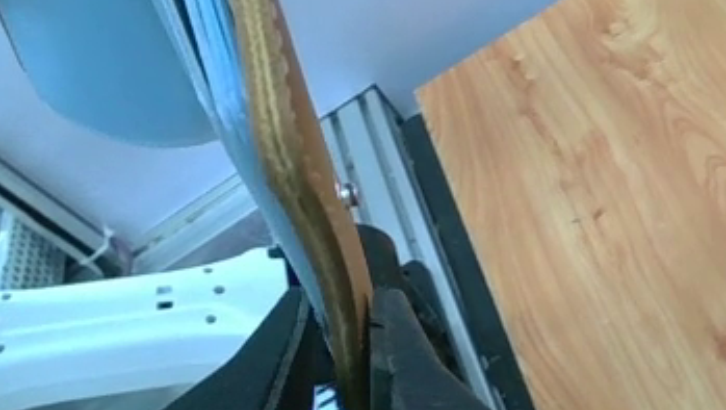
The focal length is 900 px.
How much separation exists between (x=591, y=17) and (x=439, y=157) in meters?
0.162

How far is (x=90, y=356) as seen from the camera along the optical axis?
0.460 meters

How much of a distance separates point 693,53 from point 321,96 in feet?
1.047

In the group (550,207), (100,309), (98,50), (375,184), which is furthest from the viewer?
(375,184)

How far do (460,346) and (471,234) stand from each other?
0.088 meters

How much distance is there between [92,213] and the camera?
82.5 centimetres

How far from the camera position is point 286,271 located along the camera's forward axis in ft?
1.593

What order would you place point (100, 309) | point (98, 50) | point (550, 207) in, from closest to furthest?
point (98, 50) → point (100, 309) → point (550, 207)

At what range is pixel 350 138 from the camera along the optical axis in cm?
77.8

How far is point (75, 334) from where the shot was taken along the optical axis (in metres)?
0.462

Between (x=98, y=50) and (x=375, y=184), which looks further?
(x=375, y=184)

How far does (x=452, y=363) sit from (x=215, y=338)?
0.588ft

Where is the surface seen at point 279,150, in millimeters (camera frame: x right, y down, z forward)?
(-10, -6, 105)

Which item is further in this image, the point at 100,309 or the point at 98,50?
the point at 100,309

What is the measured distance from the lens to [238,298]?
0.474m

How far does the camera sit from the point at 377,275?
486 mm

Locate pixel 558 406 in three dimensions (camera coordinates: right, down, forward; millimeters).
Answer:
(116, 120, 530)

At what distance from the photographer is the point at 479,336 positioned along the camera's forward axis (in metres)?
0.596

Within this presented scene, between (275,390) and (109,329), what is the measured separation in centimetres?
38.5

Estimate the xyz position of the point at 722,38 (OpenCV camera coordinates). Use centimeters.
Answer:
(25.1, -11.6, 61.4)

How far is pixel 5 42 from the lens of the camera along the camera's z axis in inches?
27.41

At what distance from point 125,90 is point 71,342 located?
319 mm
